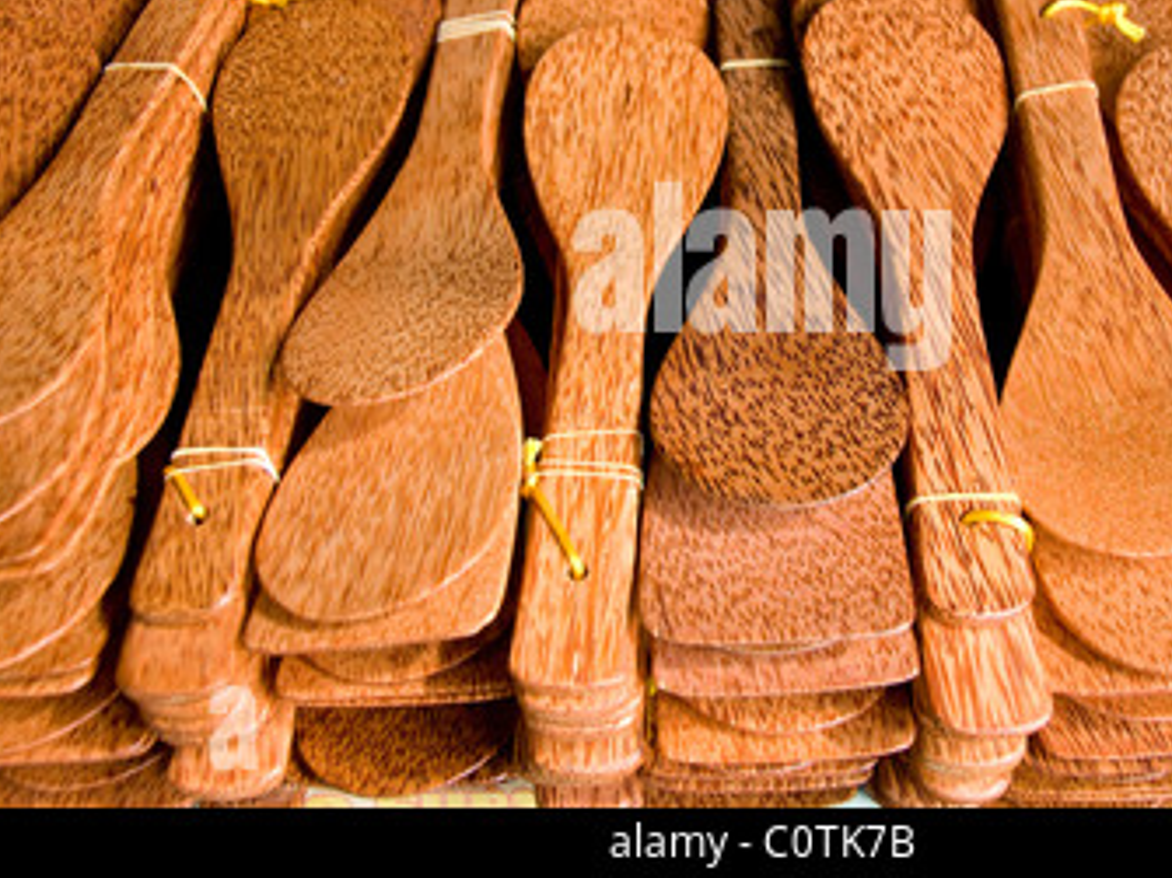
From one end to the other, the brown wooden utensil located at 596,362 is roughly 19 cm.
